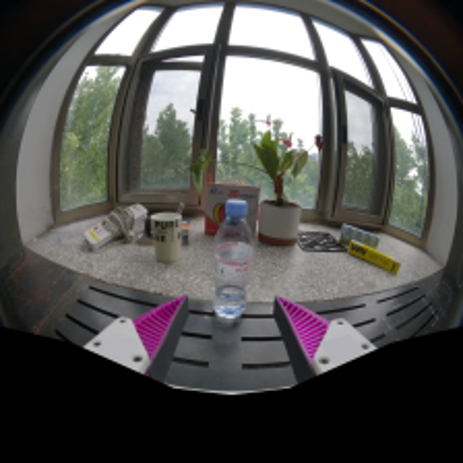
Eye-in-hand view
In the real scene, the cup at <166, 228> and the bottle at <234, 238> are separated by 0.269 meters, point to point.
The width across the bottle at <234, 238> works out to 0.054 meters.
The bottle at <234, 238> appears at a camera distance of 0.263 meters.
